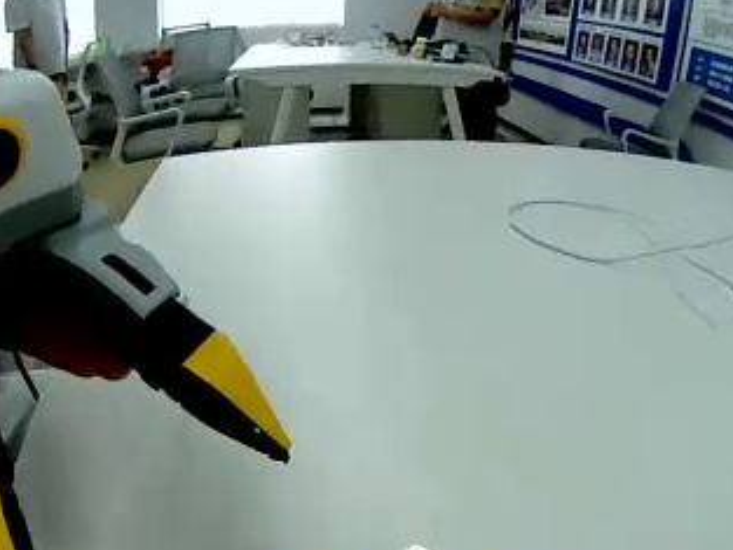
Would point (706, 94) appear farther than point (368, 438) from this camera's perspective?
Yes

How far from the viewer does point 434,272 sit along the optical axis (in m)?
0.392

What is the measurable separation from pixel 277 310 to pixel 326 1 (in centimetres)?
440.5

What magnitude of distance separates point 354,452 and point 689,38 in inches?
116.69

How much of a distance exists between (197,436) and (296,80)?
1974 millimetres

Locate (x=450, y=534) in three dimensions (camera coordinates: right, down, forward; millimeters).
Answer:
(35, 112, 191)

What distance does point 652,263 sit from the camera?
1.417 ft

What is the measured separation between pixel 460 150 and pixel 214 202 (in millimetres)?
383

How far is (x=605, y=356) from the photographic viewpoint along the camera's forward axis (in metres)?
0.301

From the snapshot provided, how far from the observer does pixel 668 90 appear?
93.55 inches

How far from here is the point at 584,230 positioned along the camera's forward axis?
1.597 ft

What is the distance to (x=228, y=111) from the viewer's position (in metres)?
2.920

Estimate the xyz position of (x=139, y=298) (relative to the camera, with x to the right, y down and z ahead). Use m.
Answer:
(-0.079, 0.006, 0.160)

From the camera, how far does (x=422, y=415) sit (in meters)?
0.255

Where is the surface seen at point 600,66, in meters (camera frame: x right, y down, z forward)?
(1.579, -1.524, 2.981)

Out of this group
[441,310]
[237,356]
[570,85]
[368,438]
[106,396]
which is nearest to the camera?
[237,356]

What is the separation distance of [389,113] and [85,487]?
9.262 ft

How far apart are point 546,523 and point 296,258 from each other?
284 millimetres

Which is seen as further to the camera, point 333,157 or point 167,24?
point 167,24

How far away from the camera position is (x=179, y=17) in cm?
379.5

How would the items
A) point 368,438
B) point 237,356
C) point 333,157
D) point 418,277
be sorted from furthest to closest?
point 333,157 → point 418,277 → point 368,438 → point 237,356

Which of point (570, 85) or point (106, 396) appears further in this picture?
point (570, 85)

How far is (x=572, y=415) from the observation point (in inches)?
10.00
